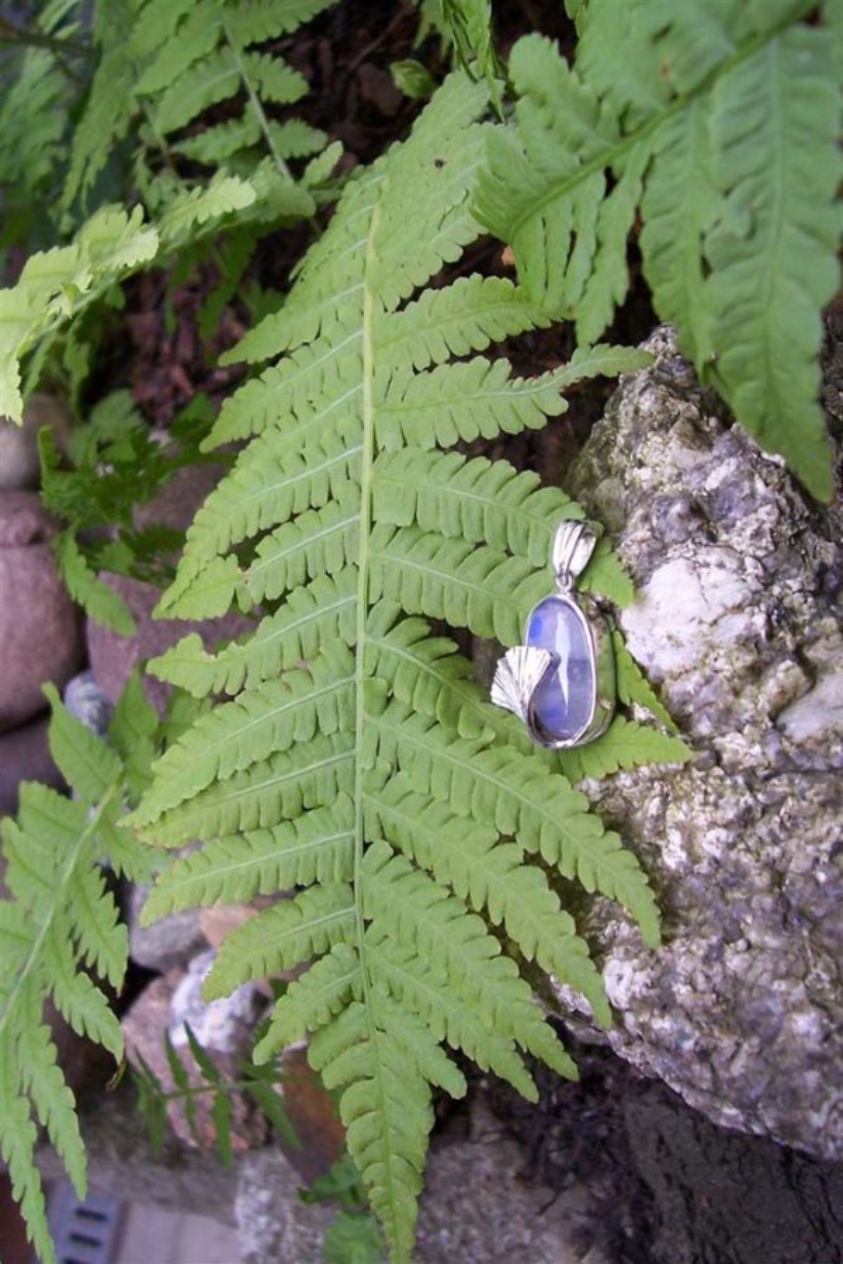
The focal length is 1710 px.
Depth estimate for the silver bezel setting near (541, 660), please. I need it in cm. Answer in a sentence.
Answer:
The silver bezel setting near (541, 660) sits about 27.5 cm away.
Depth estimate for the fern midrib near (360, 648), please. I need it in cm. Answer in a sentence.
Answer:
The fern midrib near (360, 648) sits about 29.7 cm away.
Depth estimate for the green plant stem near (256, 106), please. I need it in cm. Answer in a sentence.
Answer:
The green plant stem near (256, 106) sits about 35.8 cm away.
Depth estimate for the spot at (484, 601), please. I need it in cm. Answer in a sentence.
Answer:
The spot at (484, 601) sits about 28.4 cm away.
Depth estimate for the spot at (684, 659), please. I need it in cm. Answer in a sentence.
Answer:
The spot at (684, 659) sits about 27.6 cm away.
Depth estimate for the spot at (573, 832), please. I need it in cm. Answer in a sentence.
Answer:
The spot at (573, 832) sits about 27.2 cm away.
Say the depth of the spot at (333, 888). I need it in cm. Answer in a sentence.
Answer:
That's 29.3 cm.
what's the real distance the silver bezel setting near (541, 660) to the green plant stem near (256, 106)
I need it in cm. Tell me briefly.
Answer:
Roughly 15.2 cm.
